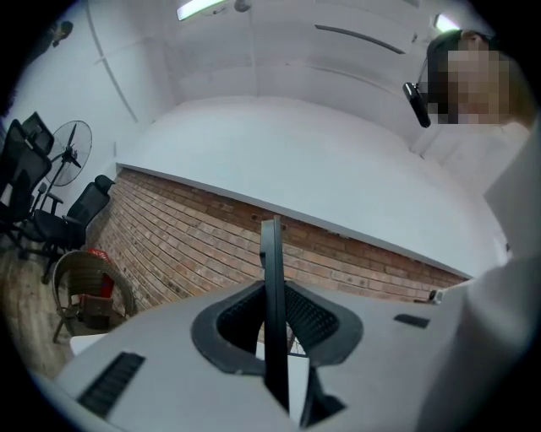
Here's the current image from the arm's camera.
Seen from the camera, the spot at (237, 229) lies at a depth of 747 millimeters.
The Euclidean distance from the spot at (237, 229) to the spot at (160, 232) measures 604 millimeters.
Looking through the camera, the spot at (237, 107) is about 1274 millimeters away.
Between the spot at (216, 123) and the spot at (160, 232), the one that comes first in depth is the spot at (160, 232).
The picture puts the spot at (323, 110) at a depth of 1220 millimeters.
